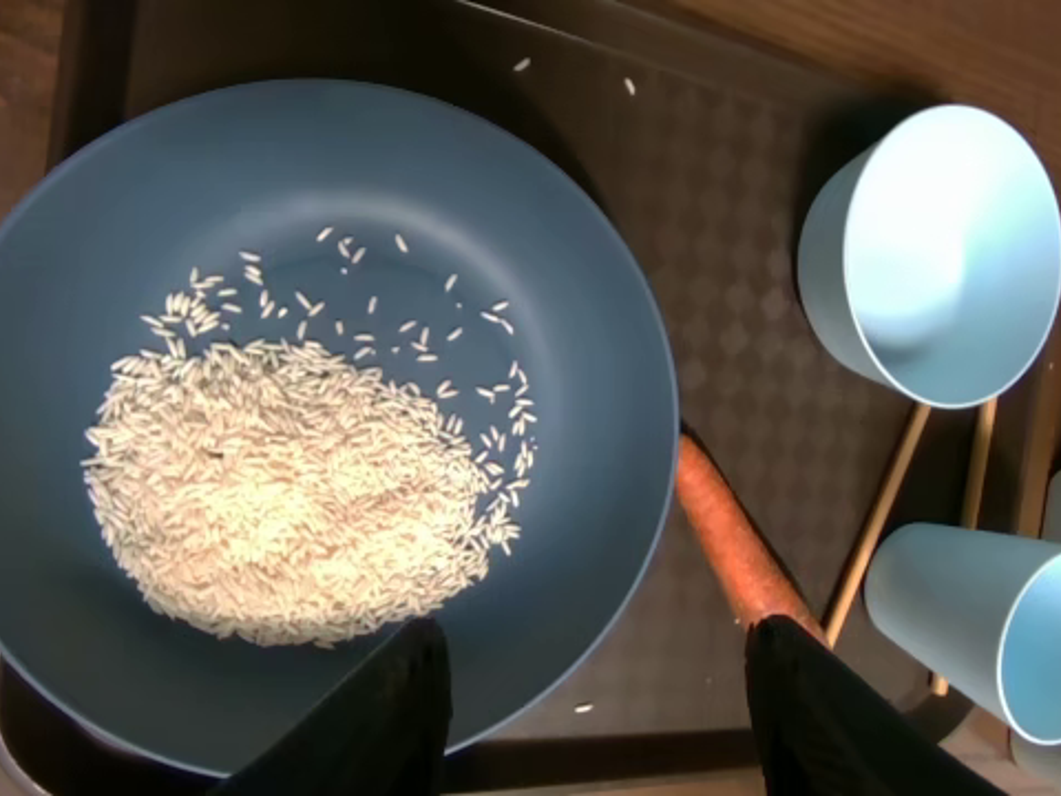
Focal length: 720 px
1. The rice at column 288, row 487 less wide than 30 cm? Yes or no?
yes
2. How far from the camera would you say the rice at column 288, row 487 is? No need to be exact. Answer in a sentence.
The estimated depth of the rice at column 288, row 487 from the camera is 23 cm.
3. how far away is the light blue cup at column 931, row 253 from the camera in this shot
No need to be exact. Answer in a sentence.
The distance from the camera to the light blue cup at column 931, row 253 comes out to 33 cm.
